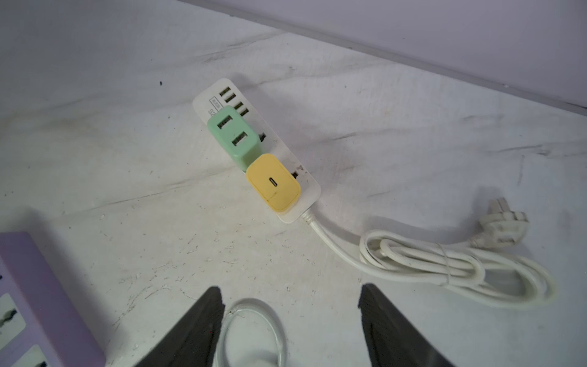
in gripper-cam coordinates, is the yellow plug @ (274,183) an up move or a down move? Answer in a sentence.
In the camera picture, the vertical way to aim at the yellow plug @ (274,183) is up.
sideways move needed to align with the yellow plug @ (274,183)? Answer in a sentence.
To be in line with the yellow plug @ (274,183), the fingertips should slide 14 mm to the left.
Give the along-axis distance from the fingertip plane to the yellow plug @ (274,183). Answer in a sentence.
The gripper's remaining advance to be level with the yellow plug @ (274,183) is 80 mm.
